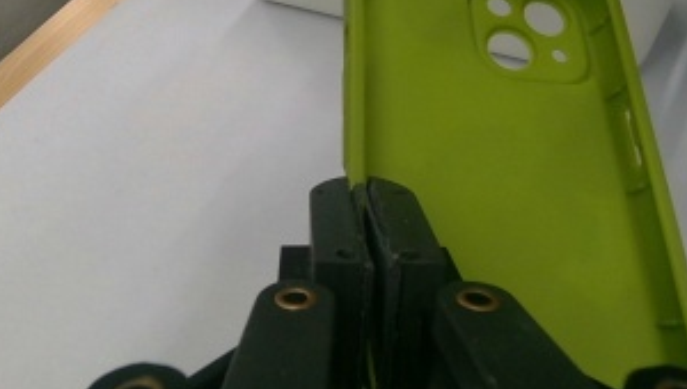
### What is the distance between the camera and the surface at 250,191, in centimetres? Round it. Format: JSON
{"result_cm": 28}

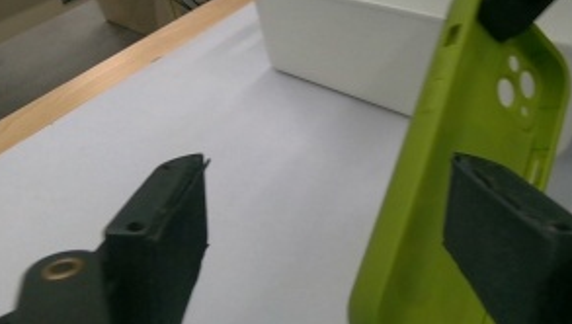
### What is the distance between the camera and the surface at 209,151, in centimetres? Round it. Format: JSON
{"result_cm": 35}

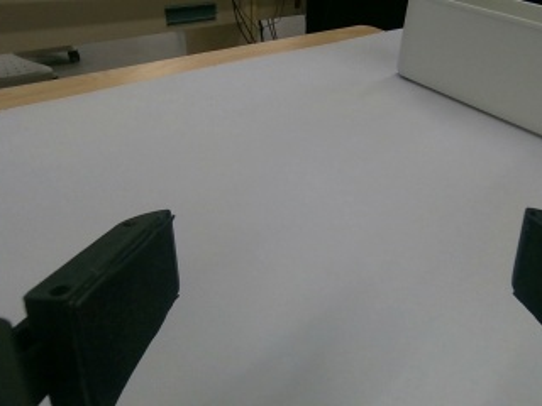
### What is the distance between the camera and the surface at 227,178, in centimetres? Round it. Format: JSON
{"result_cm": 27}

